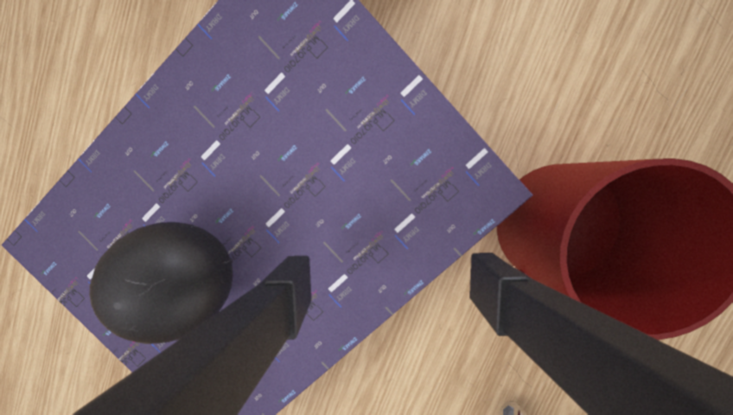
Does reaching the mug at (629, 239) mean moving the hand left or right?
Right

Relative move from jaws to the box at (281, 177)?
Left: 5.9cm, up: 4.5cm, forward: 3.3cm

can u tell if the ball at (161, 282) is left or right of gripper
Left

